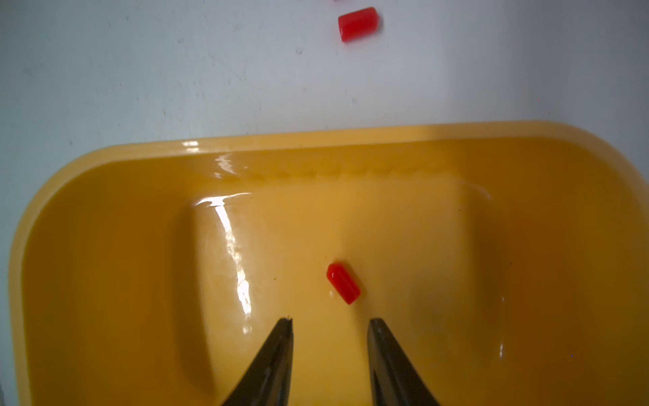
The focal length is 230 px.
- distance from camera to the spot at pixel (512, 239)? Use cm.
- Seen from the camera, the spot at pixel (512, 239) lies at a depth of 14.1 cm.
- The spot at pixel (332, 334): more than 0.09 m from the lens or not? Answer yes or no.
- yes
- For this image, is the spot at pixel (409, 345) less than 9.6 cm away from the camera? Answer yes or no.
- no
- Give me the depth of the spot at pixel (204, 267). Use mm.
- The spot at pixel (204, 267) sits 146 mm from the camera.
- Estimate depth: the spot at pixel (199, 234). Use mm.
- In camera coordinates, the spot at pixel (199, 234) has a depth of 145 mm.
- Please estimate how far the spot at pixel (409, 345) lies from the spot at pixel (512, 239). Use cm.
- The actual distance between the spot at pixel (409, 345) and the spot at pixel (512, 239) is close to 8.9 cm.
